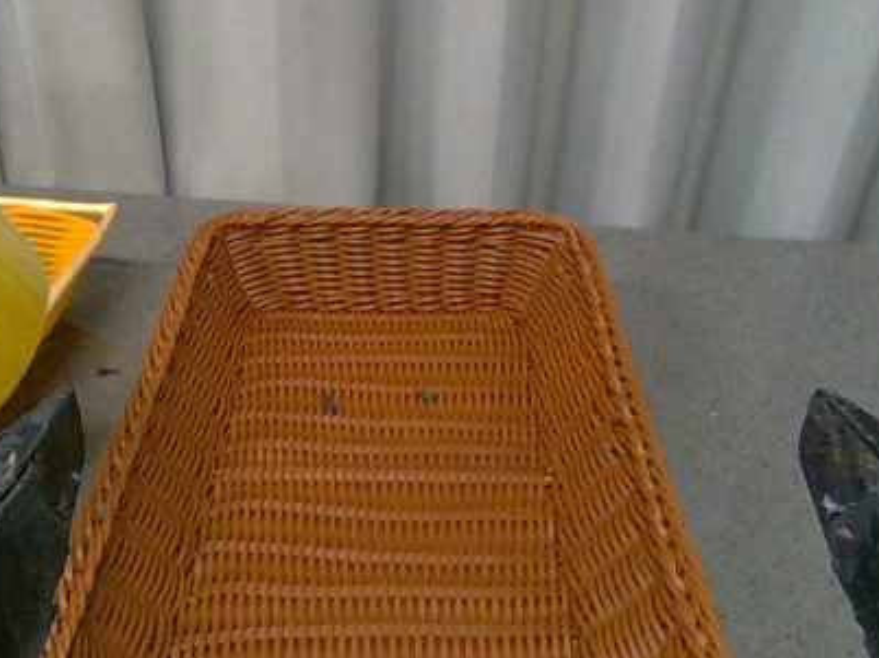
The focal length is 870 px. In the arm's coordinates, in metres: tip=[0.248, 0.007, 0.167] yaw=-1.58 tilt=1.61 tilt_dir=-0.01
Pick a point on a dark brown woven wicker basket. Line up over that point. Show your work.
Dark brown woven wicker basket: pixel (383, 506)
Spot straight below the gripper: below the picture
Error right in the picture ≈ -0.001 m
Error up in the picture ≈ 0.223 m
Picture right, in the arm's axes = (cos(yaw), sin(yaw)) = (cos(-1.58), sin(-1.58)) = (-0.009, -1.000)
Picture up, in the arm's axes = (-sin(yaw), cos(yaw)) = (1.000, -0.009)
Move = error right × picture right + error up × picture up = -0.001 × (-0.009, -1.000) + 0.223 × (1.000, -0.009) = (0.223, -0.001) m
Target = tip + move = (0.248, 0.007) + (0.223, -0.001) = (0.471, 0.006) m
Length of the move = √(0.223² + (-0.001)²) = 0.223 m
Lined up to begin with (within 0.02 m)? 0.223 ≥ 0.02, so no
